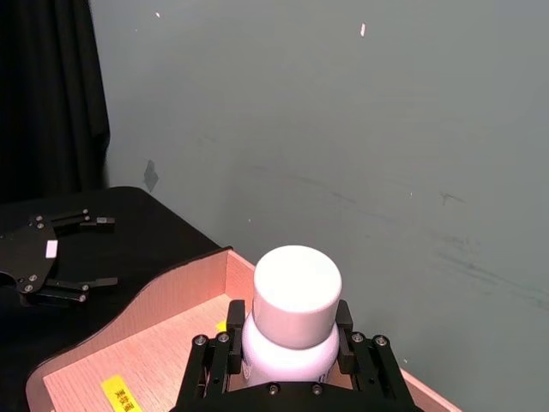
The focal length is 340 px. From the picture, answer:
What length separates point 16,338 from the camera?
0.38 m

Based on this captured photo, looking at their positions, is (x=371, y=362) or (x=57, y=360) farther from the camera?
(x=57, y=360)

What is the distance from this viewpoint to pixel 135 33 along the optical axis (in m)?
0.68

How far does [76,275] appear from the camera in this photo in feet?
1.61

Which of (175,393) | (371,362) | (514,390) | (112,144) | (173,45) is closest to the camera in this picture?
(371,362)

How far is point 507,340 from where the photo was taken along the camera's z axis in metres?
0.32

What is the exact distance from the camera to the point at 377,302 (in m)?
0.41

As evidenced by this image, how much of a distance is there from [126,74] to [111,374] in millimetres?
674

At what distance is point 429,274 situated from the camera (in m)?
0.36

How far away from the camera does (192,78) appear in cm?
57.7

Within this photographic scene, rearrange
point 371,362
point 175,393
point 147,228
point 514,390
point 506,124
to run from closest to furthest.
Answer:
point 371,362, point 175,393, point 506,124, point 514,390, point 147,228

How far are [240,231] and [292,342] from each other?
45.2 cm

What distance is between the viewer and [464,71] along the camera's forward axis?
0.29 meters

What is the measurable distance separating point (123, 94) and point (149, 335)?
0.65m

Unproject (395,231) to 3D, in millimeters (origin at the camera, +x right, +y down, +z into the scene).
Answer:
(136, 28, 373)

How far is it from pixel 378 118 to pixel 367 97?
26mm

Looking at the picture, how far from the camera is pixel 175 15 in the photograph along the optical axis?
0.57m

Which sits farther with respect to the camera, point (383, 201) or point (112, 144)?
point (112, 144)

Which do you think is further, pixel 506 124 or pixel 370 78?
pixel 370 78

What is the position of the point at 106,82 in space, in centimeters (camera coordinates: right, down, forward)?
(-40.9, -30.4, 82.7)

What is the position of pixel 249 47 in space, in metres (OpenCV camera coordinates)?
(-0.032, -0.221, 0.468)

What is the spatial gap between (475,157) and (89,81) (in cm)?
85.5

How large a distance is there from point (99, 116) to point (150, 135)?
0.743 ft
